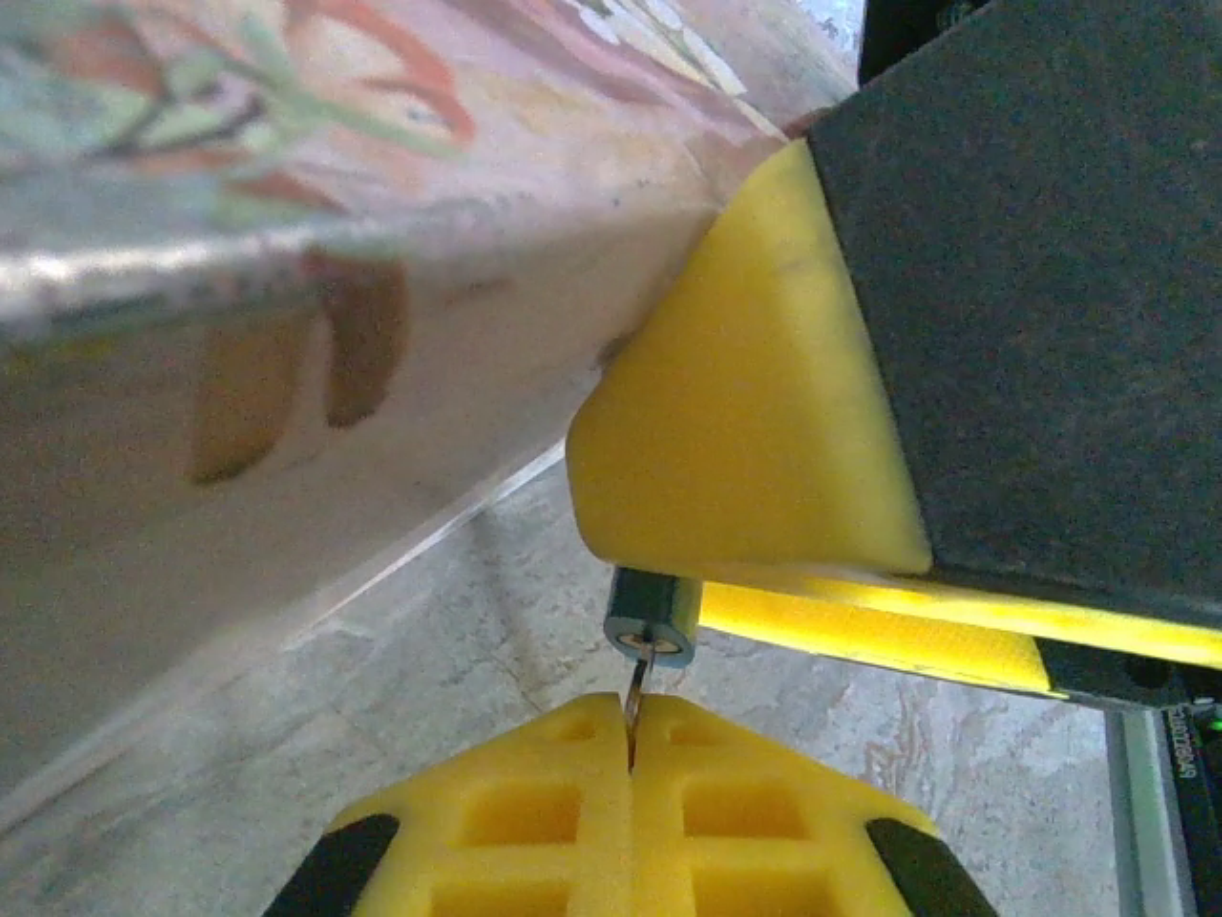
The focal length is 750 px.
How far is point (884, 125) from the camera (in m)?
0.057
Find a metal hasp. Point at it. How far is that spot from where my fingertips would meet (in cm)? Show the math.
Where the fingertips would meet: at (630, 741), depth ≈ 9.3 cm
Metal hasp: at (652, 610), depth ≈ 8.7 cm
Forward = object depth - fingertip depth = 8.7 - 9.3 = -0.6 cm
Right of the fingertips ≈ 0.2 cm
Down from the fingertips ≈ -1.8 cm
Total distance = √(forward² + right² + down²) = √((-0.6)² + 0.2² + (-1.8)²) = 1.9 cm
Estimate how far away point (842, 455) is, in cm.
5.4
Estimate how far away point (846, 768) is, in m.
0.165
